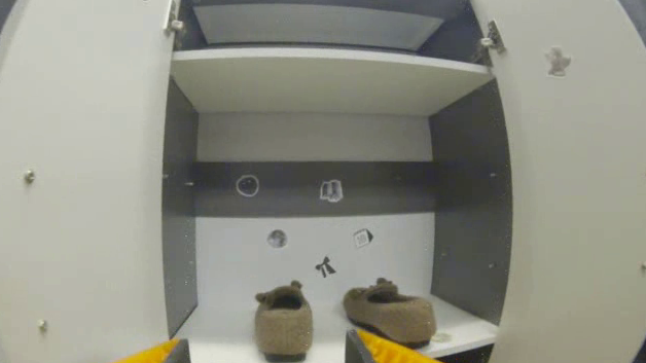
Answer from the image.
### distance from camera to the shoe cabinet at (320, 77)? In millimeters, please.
I'd say 503 millimeters.

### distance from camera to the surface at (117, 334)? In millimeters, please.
I'd say 211 millimeters.

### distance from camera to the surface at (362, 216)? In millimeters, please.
I'd say 684 millimeters.

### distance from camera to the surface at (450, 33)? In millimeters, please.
I'd say 575 millimeters.

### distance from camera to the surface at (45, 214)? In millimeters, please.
I'd say 137 millimeters.

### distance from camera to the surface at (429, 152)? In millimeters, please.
I'd say 724 millimeters.

